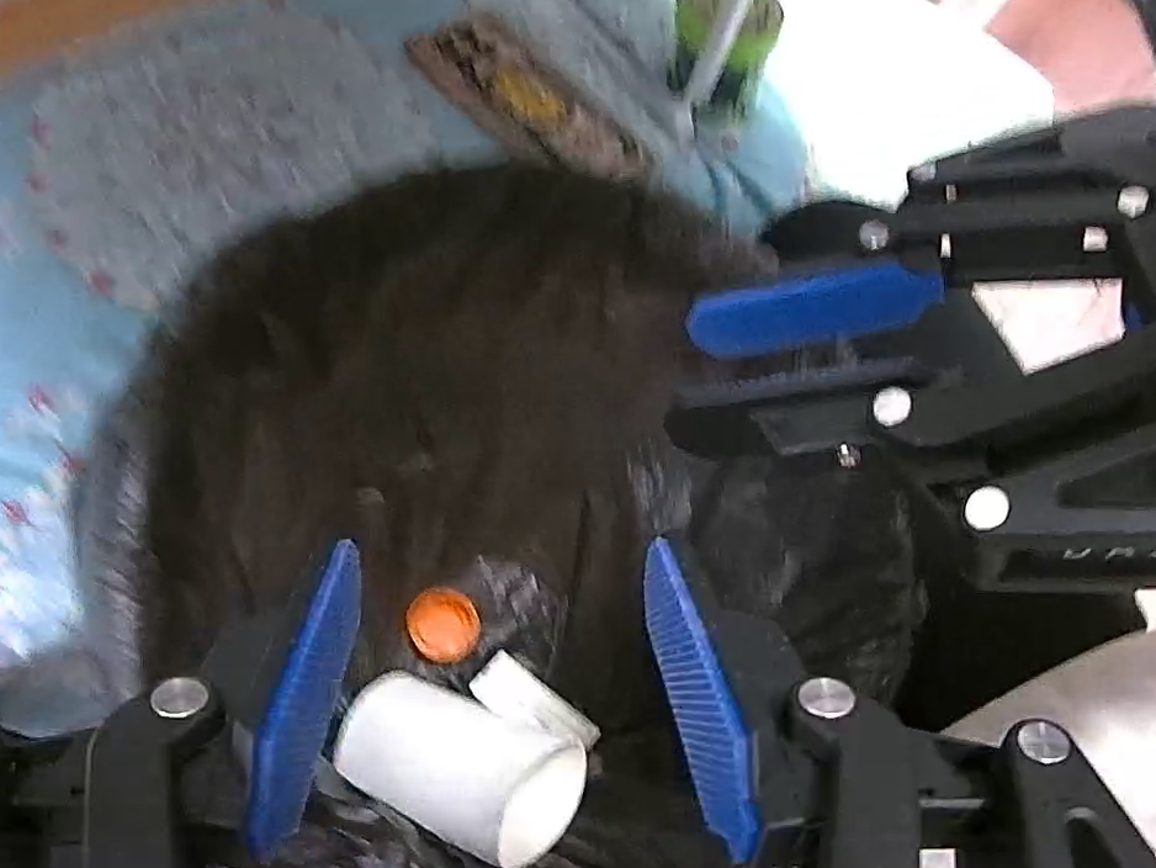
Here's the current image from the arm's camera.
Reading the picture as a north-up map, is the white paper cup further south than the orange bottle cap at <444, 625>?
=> Yes
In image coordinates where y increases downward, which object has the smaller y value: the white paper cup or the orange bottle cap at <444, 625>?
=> The orange bottle cap
